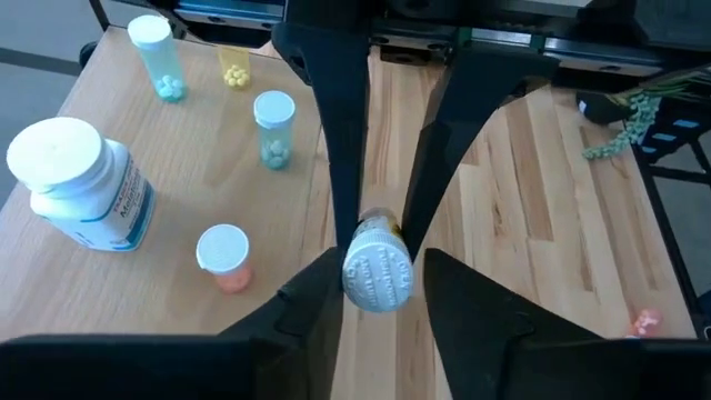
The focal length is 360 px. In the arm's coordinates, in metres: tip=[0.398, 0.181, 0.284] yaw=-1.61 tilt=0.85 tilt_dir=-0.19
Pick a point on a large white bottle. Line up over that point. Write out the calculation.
Large white bottle: pixel (81, 182)
Spot straight below the gripper: (391, 265)
Offset right in the picture: about -0.137 m
Offset up in the picture: about 0.057 m
Picture right, in the arm's axes = (cos(yaw), sin(yaw)) = (cos(-1.61), sin(-1.61)) = (-0.039, -0.999)
Picture up, in the arm's axes = (-sin(yaw), cos(yaw)) = (0.999, -0.039)
Move = offset right * picture right + offset up * picture up = -0.137 * (-0.039, -0.999) + 0.057 * (0.999, -0.039) = (0.062, 0.135) m
Target = tip + move = (0.398, 0.181) + (0.062, 0.135) = (0.460, 0.316) m
Distance to move = sqrt(0.062^2 + 0.135^2) = 0.149 m
Lined up to begin with (within 0.02 m)? 0.149 >= 0.02, so no
